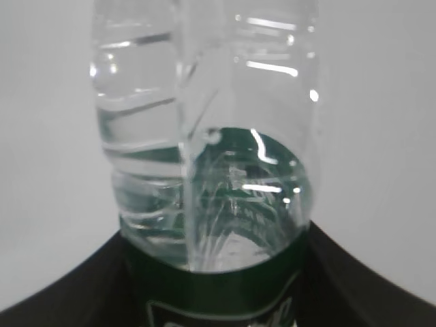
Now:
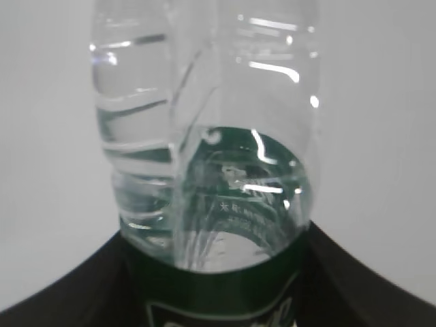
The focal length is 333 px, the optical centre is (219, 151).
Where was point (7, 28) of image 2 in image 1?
[19, 30]
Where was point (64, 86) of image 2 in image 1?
[75, 87]
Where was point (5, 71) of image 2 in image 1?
[18, 73]
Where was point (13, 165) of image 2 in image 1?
[27, 165]
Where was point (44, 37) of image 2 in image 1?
[55, 38]
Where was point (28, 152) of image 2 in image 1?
[41, 152]
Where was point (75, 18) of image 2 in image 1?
[84, 18]
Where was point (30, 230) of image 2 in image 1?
[45, 228]
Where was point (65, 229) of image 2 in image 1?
[79, 227]
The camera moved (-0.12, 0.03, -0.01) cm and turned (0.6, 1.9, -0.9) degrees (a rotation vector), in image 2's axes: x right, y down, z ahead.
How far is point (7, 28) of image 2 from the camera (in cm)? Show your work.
Match in image 1: (19, 30)
Lens distortion: small
Without the rotation = (19, 30) rotated by (-0.6, -1.9, 0.9) degrees = (6, 28)
Parallax in x = 6 - 7 = -1 px, too small to triangulate
Depth ~ 27.2 cm
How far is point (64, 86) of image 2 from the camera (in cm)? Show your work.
Match in image 1: (75, 87)
Lens distortion: small
Without the rotation = (75, 87) rotated by (-0.6, -1.9, 0.9) degrees = (63, 87)
Parallax in x = 63 - 64 = -1 px, too small to triangulate
Depth ~ 36.7 cm
